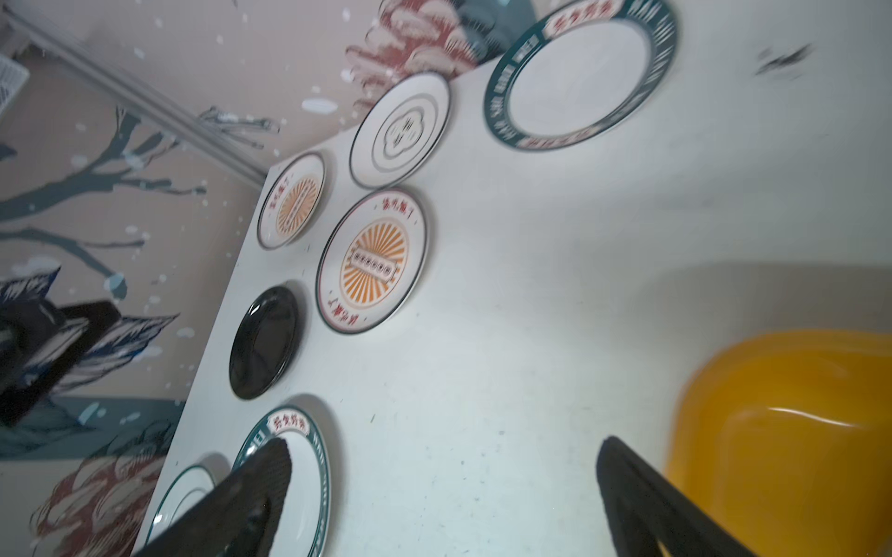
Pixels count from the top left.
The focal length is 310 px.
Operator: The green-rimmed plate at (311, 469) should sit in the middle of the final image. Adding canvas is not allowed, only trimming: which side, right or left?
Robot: right
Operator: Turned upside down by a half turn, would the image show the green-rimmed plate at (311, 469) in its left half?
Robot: no
